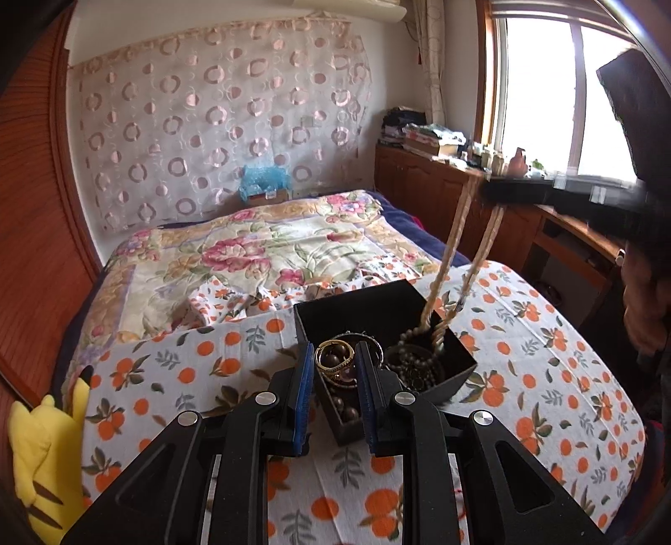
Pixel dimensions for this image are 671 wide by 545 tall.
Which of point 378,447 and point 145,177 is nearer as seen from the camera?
point 378,447

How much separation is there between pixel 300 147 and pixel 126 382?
1965mm

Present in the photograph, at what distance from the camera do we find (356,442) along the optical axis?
191mm

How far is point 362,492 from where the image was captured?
0.15 meters

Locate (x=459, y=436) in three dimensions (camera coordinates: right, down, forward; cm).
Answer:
(3.8, 4.7, 6.3)

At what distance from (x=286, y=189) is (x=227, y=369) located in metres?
1.76

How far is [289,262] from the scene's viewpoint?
0.91 m

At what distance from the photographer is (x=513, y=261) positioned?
3.780ft

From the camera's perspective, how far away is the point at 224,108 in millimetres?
1378

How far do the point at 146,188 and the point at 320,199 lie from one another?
133.7 cm

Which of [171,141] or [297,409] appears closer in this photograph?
[297,409]

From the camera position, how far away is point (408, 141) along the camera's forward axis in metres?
1.66

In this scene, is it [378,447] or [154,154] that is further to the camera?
[154,154]

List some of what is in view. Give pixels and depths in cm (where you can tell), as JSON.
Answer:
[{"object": "floral quilt", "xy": [273, 247], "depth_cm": 99.2}, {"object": "wooden wardrobe", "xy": [29, 252]}, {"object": "open black jewelry box", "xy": [361, 304], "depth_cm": 26.6}, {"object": "cream pearl necklace", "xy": [455, 235]}, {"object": "cluttered wooden cabinet", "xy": [424, 180], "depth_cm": 164.9}, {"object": "gold bangle", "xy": [336, 356]}]

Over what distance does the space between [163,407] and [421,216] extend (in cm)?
189.4

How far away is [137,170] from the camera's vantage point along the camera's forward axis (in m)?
1.32

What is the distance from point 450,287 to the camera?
1.171 ft

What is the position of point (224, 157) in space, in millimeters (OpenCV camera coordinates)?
(-814, -934, 1600)
